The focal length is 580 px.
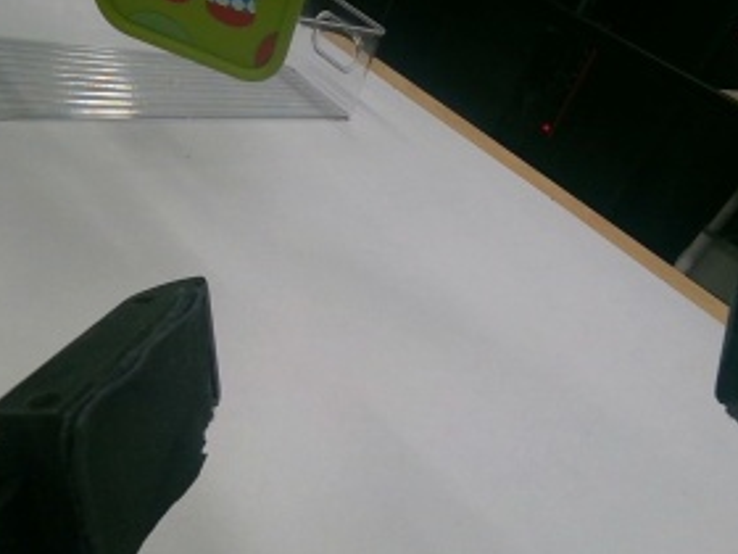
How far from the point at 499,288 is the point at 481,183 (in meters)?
0.139

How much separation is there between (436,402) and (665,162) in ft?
5.323

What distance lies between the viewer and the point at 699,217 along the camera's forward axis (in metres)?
1.525

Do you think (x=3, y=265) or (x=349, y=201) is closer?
(x=3, y=265)

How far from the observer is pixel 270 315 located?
0.251m

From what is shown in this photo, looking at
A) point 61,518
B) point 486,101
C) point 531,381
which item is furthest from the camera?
point 486,101

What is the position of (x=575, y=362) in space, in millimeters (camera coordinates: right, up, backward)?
(112, -46, -301)

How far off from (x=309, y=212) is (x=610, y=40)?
0.986m

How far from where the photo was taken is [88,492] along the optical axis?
2.50 inches

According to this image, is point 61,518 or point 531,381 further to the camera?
point 531,381

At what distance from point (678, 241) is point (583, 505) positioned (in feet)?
5.233

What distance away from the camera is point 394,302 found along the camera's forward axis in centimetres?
28.8

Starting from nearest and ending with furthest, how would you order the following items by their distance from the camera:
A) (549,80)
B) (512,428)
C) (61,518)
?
(61,518), (512,428), (549,80)

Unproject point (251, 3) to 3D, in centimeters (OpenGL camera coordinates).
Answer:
(-4.4, 10.4, -22.0)

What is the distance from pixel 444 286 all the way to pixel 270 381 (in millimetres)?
126

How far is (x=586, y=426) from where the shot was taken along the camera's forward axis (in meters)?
0.263

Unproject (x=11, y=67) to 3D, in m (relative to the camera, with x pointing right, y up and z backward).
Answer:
(-0.196, 0.116, -0.330)

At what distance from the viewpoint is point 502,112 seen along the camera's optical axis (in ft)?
5.323

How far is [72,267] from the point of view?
0.233 m

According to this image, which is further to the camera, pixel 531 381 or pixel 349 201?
pixel 349 201

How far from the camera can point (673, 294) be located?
0.415 metres

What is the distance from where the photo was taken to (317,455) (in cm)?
20.4

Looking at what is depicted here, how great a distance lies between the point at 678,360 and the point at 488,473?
18.9 centimetres
